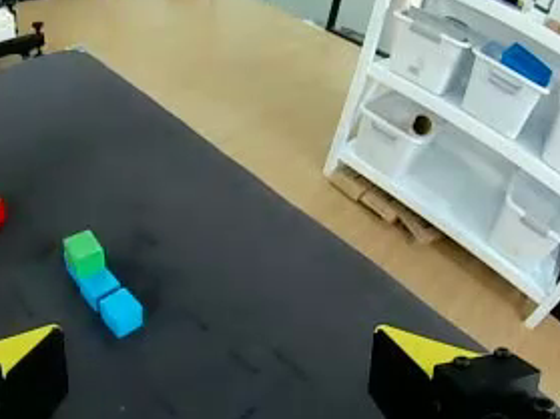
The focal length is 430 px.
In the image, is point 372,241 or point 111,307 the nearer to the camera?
point 111,307

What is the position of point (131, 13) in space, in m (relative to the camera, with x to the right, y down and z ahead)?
(-1.138, -1.541, 2.923)

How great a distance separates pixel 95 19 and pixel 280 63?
1448mm

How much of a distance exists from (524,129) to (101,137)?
1461mm

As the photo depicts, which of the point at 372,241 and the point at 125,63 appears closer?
the point at 372,241

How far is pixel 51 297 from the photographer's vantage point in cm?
37.8

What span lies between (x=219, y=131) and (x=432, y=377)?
1978 mm

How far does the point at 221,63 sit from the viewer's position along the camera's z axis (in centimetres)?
253.1

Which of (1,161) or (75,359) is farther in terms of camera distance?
(1,161)

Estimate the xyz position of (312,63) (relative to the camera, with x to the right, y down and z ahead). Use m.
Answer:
(0.236, -1.008, 2.817)

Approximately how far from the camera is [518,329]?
4.706 feet

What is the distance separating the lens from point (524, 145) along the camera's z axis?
129.8 cm

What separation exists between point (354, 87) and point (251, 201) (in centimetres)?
121.5

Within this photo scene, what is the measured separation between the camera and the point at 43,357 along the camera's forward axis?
0.294 ft

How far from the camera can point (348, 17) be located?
3.33m

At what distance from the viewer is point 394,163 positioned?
166.8 cm

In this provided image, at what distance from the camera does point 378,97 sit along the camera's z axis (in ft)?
5.64

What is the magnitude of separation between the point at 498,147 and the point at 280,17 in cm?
270.8

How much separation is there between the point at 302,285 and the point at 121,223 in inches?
8.71

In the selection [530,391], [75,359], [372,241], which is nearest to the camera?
[530,391]

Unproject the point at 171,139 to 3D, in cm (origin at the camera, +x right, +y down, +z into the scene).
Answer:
(-16.1, -10.5, 61.4)

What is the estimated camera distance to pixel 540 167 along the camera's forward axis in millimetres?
1235

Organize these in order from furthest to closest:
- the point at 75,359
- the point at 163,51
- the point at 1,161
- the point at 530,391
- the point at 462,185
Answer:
the point at 163,51 > the point at 462,185 > the point at 1,161 > the point at 75,359 > the point at 530,391
